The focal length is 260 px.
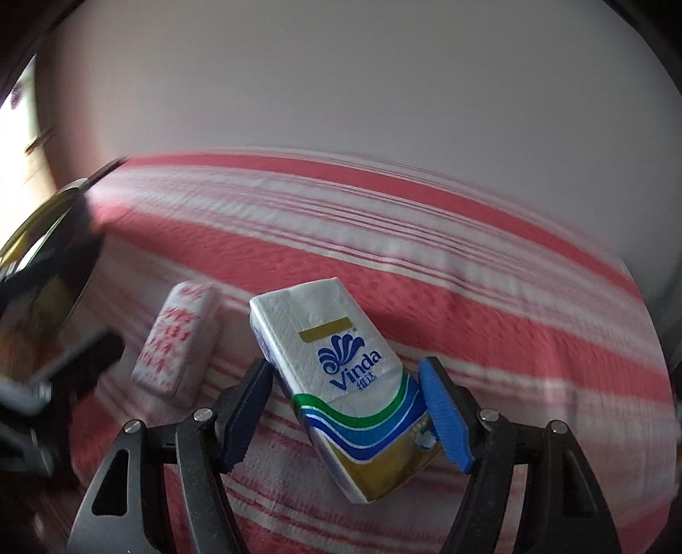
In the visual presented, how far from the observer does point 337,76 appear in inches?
9.80

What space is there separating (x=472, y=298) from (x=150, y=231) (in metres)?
0.281

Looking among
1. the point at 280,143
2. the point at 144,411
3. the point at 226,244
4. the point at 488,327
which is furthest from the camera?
the point at 280,143

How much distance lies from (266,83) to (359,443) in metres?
0.415

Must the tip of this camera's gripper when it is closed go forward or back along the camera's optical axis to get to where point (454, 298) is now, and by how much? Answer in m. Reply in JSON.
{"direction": "forward", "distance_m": 0.032}

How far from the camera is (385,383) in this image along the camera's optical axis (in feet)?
0.328

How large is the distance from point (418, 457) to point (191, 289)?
13.5 centimetres

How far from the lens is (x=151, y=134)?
0.358 m

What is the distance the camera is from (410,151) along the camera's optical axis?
307 mm

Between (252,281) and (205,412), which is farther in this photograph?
(252,281)

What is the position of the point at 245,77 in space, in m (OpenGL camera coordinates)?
(-0.144, 0.316, -0.265)

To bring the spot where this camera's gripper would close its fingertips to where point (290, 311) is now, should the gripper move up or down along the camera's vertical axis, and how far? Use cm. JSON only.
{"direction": "up", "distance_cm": 2.9}

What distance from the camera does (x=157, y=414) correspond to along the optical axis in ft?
0.321

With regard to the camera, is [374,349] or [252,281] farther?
[252,281]

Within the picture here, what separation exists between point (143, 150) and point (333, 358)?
2.072 ft

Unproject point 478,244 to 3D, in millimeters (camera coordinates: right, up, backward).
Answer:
(117, 42, -202)

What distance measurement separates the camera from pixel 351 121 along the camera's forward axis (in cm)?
29.5

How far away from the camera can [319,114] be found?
29.8 centimetres

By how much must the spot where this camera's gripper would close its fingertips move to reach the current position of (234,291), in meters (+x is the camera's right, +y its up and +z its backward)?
(-0.070, 0.038, -0.025)

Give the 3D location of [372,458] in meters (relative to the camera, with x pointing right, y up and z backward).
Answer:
(0.010, -0.059, -0.080)

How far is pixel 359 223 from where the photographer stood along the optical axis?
208mm

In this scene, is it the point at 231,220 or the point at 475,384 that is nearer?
the point at 475,384

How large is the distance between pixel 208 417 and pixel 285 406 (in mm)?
47

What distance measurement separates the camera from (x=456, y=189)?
27.1 centimetres

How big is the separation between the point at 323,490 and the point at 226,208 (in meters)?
0.231

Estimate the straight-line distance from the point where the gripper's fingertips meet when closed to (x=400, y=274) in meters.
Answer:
0.075

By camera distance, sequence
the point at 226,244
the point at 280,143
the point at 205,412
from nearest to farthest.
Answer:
1. the point at 205,412
2. the point at 226,244
3. the point at 280,143
